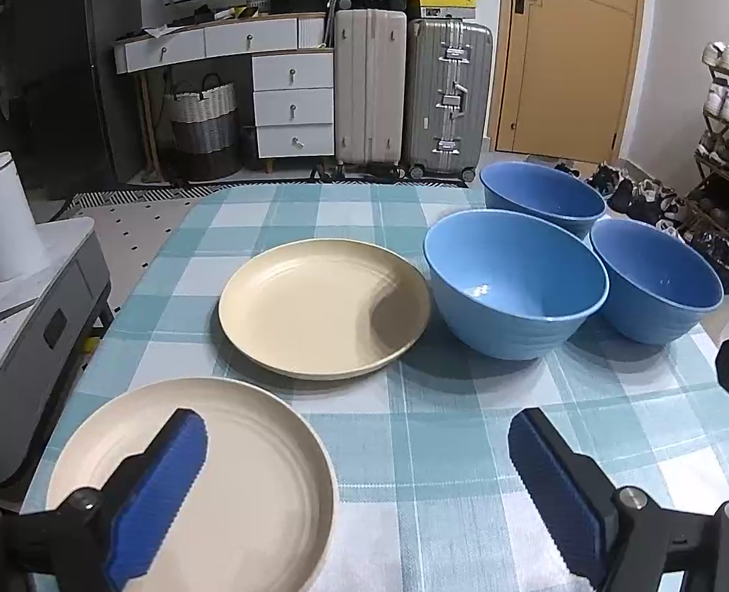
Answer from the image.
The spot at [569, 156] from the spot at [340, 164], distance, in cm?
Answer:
149.3 centimeters
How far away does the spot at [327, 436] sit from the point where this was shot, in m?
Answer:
0.292 meters
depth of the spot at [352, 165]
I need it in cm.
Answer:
179.5 centimeters
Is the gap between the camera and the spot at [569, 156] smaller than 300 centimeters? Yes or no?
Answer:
yes
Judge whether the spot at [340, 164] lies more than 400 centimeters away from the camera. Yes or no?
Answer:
no
